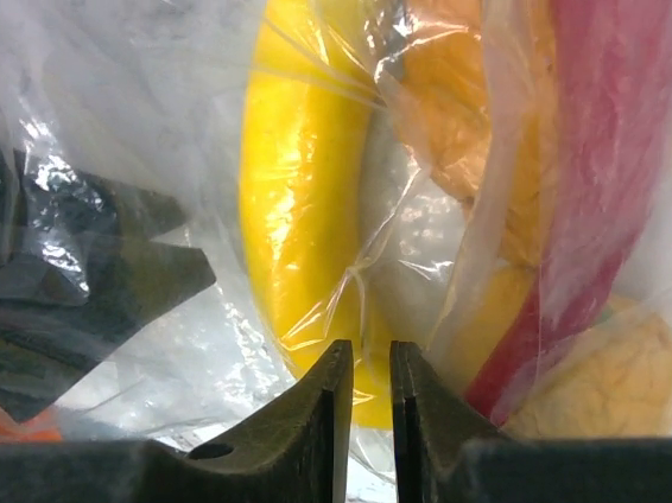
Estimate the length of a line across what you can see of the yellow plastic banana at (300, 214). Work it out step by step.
Real size ~ 3.4 cm
Opposite edges: (239, 219), (358, 211)
Size in the image = sqrt((358 - 239)**2 + (219 - 211)**2) = 119 px
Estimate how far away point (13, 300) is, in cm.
14.8
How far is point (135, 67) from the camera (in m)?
0.179
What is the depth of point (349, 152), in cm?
14.0
